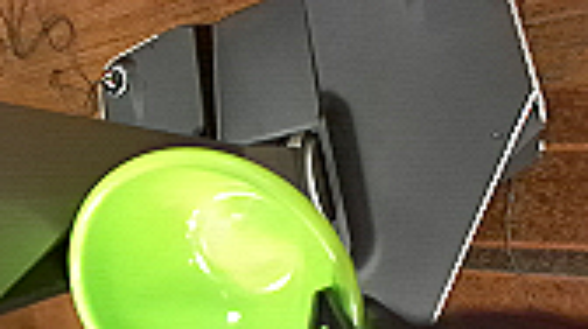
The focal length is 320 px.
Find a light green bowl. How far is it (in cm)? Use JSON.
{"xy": [211, 246], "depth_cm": 16.3}
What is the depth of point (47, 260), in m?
0.13
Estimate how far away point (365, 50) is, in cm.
39.8
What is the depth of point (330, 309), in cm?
10.7
